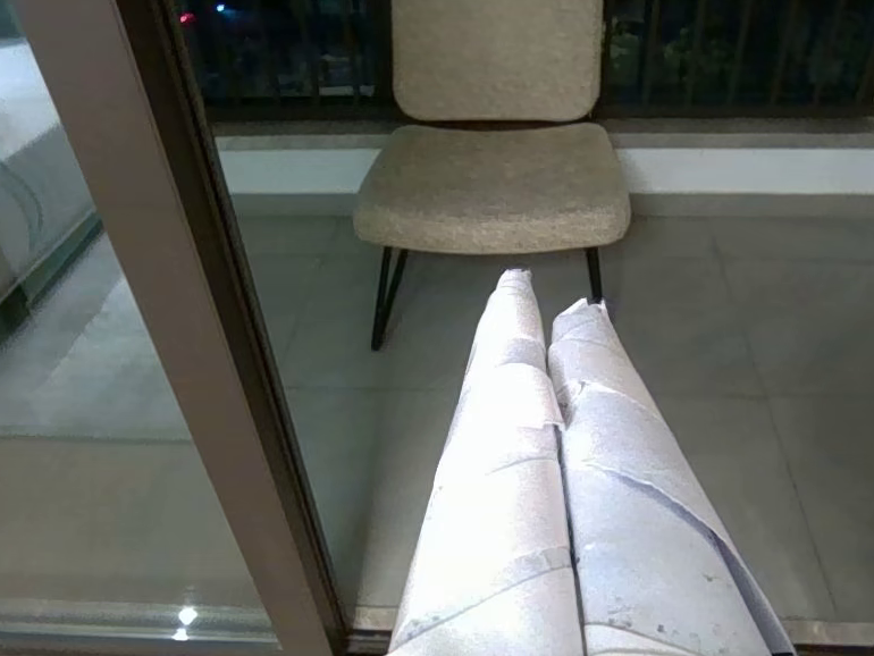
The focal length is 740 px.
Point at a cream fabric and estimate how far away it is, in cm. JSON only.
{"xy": [472, 191], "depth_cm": 176.9}
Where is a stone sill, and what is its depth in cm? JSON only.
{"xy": [639, 134], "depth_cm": 223.8}
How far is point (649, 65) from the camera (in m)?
2.219
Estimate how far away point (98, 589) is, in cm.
121.3
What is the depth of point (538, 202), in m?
1.704
